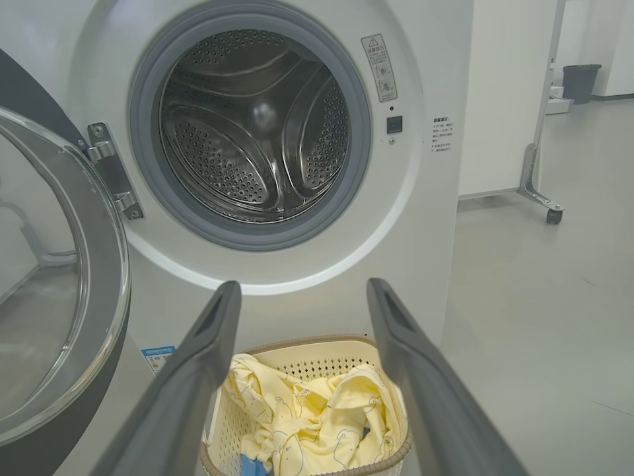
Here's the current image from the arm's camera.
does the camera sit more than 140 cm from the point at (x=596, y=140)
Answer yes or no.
yes

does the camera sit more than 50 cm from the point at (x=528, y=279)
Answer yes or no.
yes

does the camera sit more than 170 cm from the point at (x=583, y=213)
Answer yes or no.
no

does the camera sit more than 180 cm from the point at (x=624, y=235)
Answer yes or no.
no

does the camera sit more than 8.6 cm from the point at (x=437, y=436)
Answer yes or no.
no

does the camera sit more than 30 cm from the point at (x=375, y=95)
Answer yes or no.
yes

